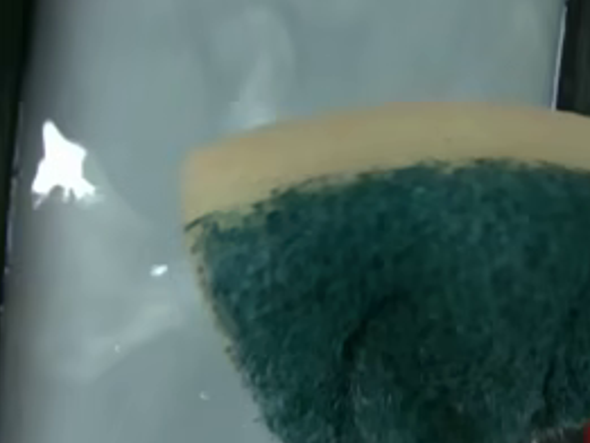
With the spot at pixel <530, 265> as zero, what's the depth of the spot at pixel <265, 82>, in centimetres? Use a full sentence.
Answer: The front-to-back separation from the spot at pixel <530, 265> back to the spot at pixel <265, 82> is 17.6 cm.
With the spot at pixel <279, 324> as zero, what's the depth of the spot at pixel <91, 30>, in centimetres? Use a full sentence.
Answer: The front-to-back separation from the spot at pixel <279, 324> back to the spot at pixel <91, 30> is 17.4 cm.
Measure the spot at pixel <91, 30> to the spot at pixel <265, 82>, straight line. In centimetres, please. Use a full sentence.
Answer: As the crow flies, the spot at pixel <91, 30> to the spot at pixel <265, 82> is 5.5 cm.
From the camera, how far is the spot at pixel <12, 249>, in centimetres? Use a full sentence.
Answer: The depth at the spot at pixel <12, 249> is 25.0 cm.
